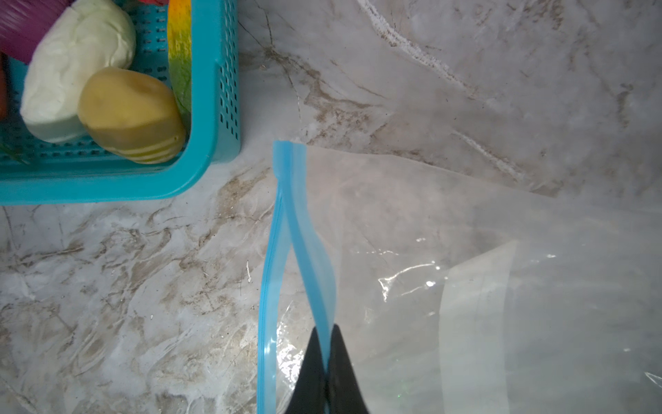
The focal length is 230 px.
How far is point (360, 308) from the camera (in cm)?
21.0
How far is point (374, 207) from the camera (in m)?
0.21
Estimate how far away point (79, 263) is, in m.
0.24
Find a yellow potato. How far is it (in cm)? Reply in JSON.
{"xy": [128, 115], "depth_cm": 17.3}
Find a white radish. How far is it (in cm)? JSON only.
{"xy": [77, 68], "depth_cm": 18.7}
